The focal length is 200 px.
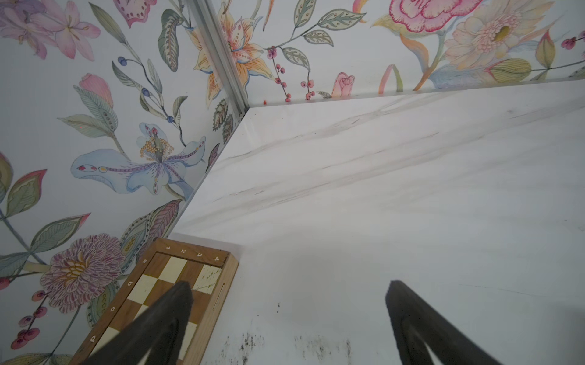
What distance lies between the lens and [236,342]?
209 mm

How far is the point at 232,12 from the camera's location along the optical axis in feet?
1.404

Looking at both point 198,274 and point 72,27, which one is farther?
point 72,27

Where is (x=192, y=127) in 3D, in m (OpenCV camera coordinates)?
(-0.214, -0.106, 0.448)

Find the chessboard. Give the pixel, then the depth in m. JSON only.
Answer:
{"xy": [177, 268], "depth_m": 0.247}

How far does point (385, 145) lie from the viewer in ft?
1.127

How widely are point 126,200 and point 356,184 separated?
37.4 cm

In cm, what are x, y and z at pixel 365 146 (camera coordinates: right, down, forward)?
(12.9, -5.2, 35.3)

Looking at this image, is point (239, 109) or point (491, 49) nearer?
point (491, 49)

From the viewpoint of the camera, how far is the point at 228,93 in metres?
0.533

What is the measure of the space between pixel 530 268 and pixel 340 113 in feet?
1.088

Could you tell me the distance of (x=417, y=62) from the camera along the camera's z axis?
0.412 meters

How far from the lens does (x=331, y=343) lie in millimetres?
190

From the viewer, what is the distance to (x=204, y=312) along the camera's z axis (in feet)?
0.698

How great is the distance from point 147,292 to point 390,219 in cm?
29.9

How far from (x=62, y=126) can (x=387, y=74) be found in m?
0.554

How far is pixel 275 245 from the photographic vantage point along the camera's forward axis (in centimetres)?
26.9

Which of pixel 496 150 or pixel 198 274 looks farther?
pixel 496 150
